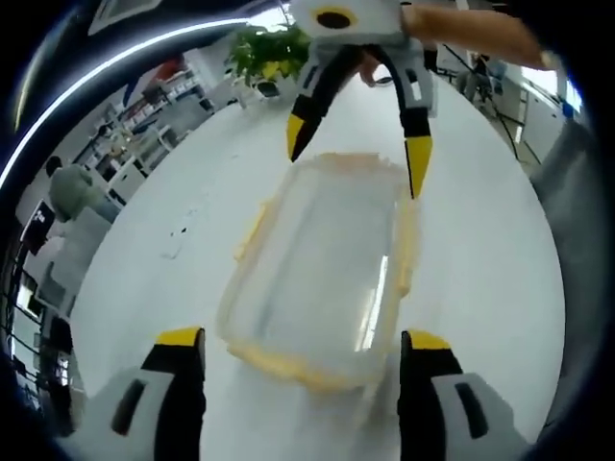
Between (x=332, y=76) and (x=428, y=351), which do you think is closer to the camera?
(x=428, y=351)

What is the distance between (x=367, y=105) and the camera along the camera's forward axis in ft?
1.352

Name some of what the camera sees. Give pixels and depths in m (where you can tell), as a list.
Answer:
- white table (192, 193): 0.383 m
- clear plastic food container (322, 259)
- potted plant (269, 52)

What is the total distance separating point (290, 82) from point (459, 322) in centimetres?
70.8

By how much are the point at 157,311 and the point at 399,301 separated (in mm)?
312

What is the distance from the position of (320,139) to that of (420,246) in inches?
10.72

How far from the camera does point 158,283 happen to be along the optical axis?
259 mm

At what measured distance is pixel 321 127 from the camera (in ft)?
1.262

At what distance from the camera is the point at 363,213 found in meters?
0.222

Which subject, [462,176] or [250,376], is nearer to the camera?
[250,376]

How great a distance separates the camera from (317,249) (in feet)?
0.697

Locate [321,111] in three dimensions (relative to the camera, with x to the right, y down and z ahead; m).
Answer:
(0.017, -0.119, 0.165)

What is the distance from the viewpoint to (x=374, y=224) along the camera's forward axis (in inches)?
8.25

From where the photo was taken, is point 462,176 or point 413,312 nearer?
point 413,312

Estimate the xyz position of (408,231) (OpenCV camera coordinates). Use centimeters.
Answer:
(11.0, -0.7, 19.2)

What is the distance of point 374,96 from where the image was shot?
1.467ft

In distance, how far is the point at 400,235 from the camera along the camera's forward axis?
192 millimetres

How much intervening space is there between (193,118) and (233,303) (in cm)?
252.9
